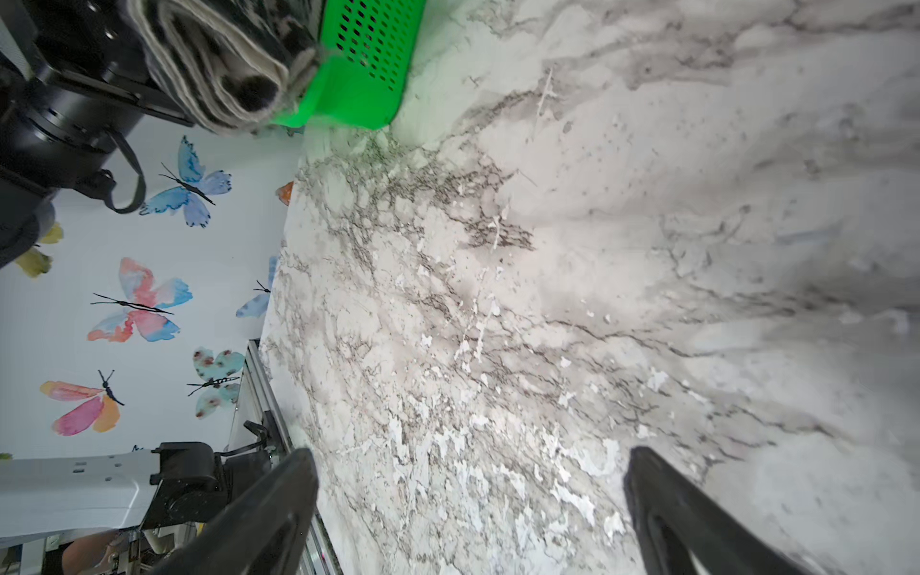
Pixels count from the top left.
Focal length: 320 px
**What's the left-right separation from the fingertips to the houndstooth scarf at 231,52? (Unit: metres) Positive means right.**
-0.164

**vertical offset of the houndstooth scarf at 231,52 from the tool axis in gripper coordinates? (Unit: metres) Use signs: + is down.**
-0.124

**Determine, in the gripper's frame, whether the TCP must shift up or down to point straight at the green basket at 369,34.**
up

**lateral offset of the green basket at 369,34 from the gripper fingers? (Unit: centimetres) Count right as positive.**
-8.8

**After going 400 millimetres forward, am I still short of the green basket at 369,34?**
no

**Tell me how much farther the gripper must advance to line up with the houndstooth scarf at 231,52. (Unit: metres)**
0.205

